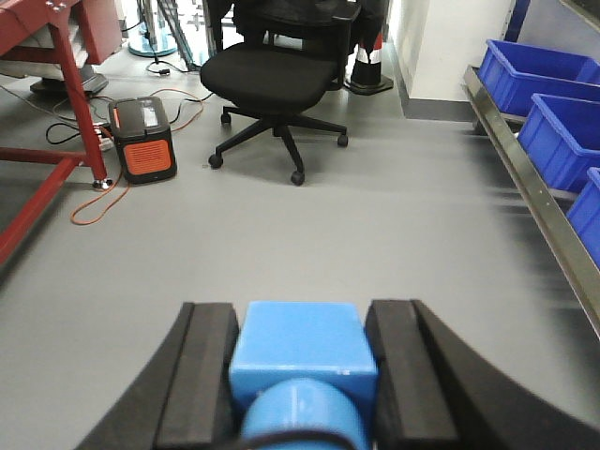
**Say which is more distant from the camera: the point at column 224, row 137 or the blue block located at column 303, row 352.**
the point at column 224, row 137

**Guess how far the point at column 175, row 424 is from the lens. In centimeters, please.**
approximately 7.7 cm

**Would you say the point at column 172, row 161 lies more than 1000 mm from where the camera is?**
yes

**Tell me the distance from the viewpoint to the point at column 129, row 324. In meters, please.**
approximately 1.398 m

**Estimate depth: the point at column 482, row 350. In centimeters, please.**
approximately 136.8 cm

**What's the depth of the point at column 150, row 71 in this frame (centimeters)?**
approximately 275.6 cm

